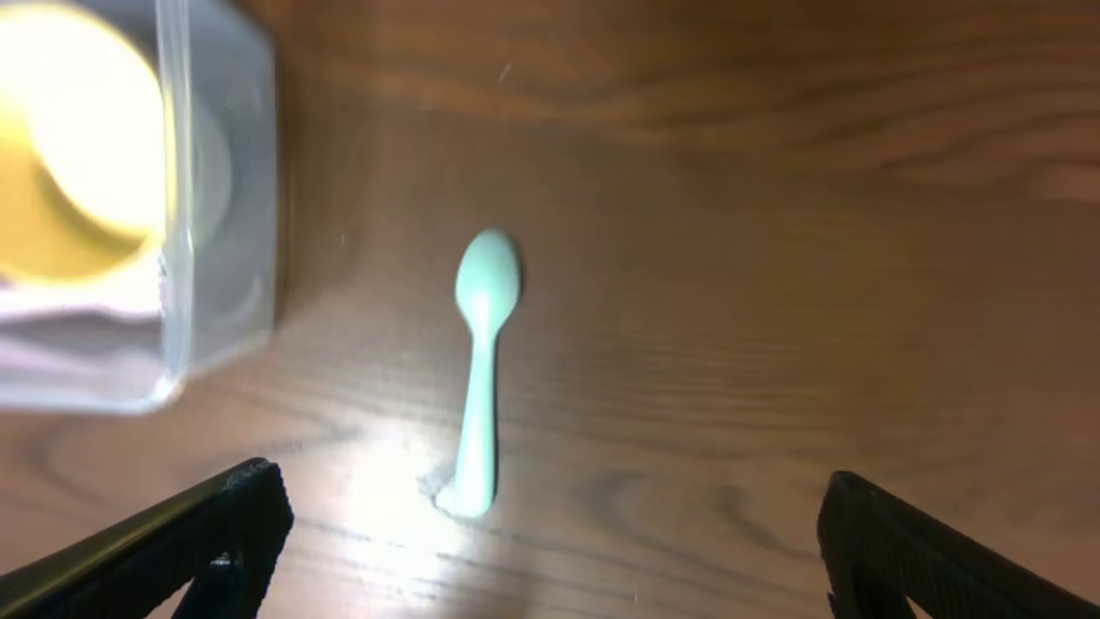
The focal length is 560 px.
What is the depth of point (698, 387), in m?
0.307
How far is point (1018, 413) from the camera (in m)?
0.302
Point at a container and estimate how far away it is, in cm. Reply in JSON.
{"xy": [97, 282], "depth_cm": 24.9}
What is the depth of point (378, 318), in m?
0.310
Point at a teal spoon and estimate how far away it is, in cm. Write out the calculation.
Location: (487, 286)
Endpoints: (466, 517), (493, 231)
Size in the image = √((493 - 466)² + (517 - 231)²) = 287 px
Physical size ≈ 16.4 cm
Depth = focal length × physical size / size in the image = 560 × 16.4 / 287 = 32.0 cm
